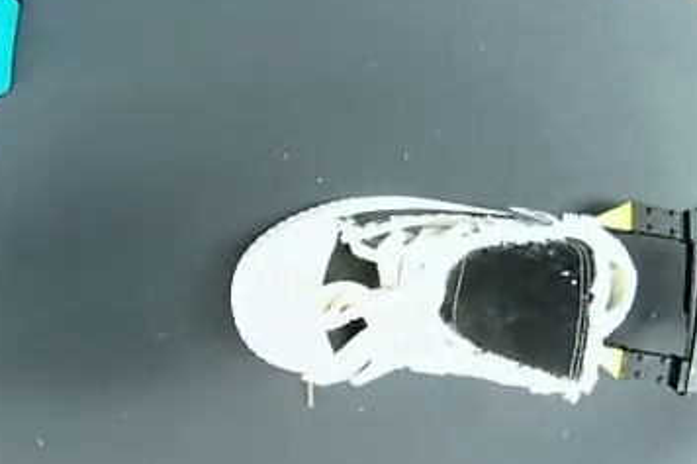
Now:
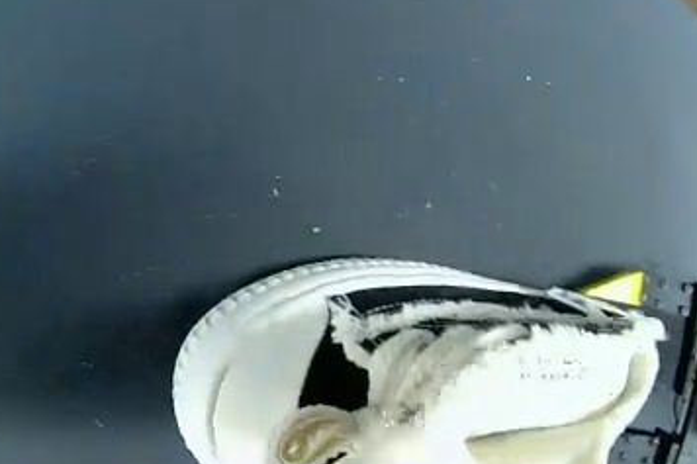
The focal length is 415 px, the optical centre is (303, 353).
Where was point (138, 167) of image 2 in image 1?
[186, 143]
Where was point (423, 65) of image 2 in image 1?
[396, 50]
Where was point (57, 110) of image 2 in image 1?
[121, 106]
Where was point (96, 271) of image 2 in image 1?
[159, 219]
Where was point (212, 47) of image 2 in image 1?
[233, 54]
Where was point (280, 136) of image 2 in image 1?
[289, 114]
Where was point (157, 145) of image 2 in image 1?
[199, 127]
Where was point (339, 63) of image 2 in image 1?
[329, 57]
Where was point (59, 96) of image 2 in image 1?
[121, 96]
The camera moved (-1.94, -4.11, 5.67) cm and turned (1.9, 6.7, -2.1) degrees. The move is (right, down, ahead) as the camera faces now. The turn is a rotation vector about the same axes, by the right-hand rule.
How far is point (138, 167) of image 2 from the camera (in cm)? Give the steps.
Same point in image 1: (186, 143)
Lens distortion: too large to triangulate
Depth ≈ 15.8 cm
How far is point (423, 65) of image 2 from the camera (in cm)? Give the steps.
Same point in image 1: (396, 50)
Lens distortion: too large to triangulate
Depth ≈ 16.6 cm
